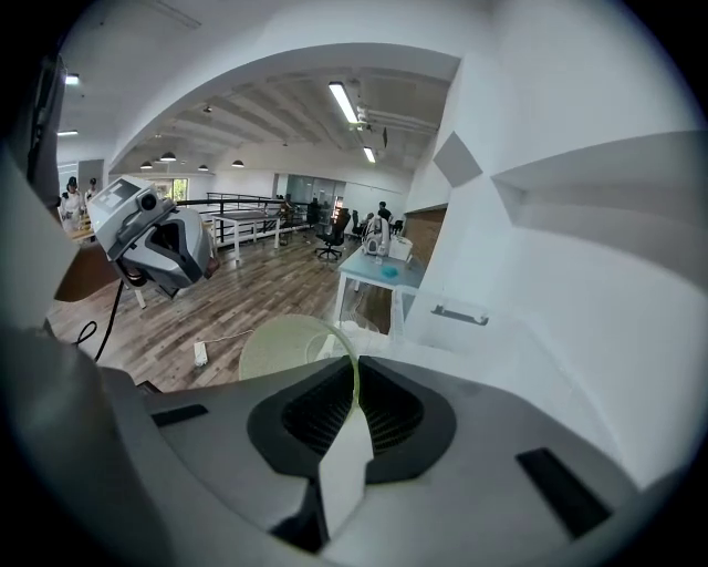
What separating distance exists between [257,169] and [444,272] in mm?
6257

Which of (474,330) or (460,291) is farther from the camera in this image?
(460,291)

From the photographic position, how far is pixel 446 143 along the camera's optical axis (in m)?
0.550

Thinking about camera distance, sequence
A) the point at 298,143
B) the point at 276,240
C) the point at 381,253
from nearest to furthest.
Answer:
the point at 381,253
the point at 276,240
the point at 298,143

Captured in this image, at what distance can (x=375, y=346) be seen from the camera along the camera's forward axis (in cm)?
57.8

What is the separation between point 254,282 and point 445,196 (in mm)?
2449

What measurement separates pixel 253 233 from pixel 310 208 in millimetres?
1931

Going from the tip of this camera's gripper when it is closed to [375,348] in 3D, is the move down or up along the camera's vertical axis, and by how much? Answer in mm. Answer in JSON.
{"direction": "down", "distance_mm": 187}

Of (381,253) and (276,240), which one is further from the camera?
(276,240)

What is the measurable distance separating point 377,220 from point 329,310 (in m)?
1.172

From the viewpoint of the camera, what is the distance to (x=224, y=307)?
1557 mm

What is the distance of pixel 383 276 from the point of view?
1313 millimetres

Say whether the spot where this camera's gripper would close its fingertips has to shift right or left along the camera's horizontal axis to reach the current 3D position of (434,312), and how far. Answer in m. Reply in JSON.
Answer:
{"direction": "right", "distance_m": 0.216}

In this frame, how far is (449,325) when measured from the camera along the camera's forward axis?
1.465 ft

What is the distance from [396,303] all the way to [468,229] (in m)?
0.482

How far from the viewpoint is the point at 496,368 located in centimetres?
43.3

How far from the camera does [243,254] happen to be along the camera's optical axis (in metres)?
2.923

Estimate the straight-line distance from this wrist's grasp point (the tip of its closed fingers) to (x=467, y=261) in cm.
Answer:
68.7

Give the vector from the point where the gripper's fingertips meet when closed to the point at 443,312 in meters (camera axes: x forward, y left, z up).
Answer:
(0.321, -0.241, -0.035)

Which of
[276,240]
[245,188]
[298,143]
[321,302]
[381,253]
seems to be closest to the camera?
[381,253]

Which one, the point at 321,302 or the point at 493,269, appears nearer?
the point at 493,269

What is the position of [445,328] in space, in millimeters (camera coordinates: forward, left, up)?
(456, -260, -142)

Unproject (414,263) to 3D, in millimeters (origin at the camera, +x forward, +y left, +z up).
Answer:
(1860, -649, 203)

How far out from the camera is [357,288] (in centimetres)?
257.6

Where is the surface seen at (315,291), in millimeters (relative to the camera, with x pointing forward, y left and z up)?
(2311, 588, -156)

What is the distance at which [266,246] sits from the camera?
3557 mm

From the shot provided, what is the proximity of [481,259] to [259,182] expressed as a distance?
6.185 meters
